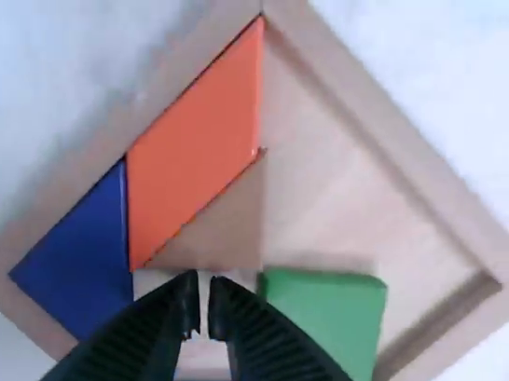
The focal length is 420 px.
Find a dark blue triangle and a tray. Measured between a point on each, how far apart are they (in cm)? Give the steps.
Dark blue triangle: at (81, 265), depth ≈ 12.3 cm
Tray: at (397, 135), depth ≈ 11.6 cm
Difference across the image ≈ 9.7 cm
Depth difference = 12.3 - 11.6 = 0.7 cm
Straight-line distance = √(difference across the image² + depth difference²) = √(9.7² + 0.7²) = 9.7 cm
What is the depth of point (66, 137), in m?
0.116
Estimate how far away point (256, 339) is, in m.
0.097
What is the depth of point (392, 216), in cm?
12.4
